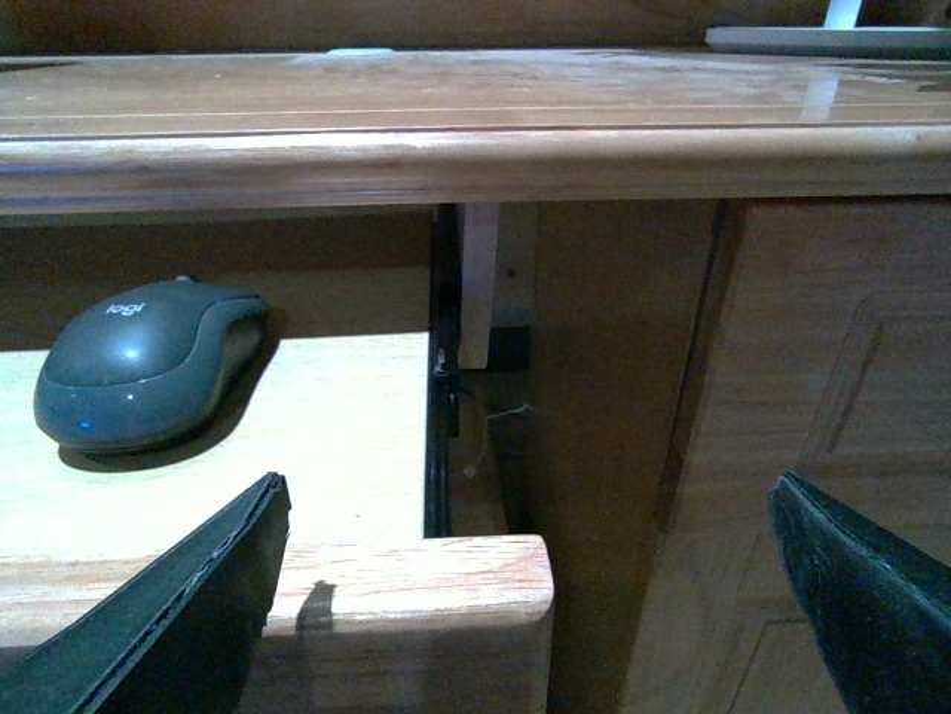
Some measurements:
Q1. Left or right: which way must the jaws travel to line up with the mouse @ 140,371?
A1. Left.

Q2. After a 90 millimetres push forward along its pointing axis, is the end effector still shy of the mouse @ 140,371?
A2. Nope.

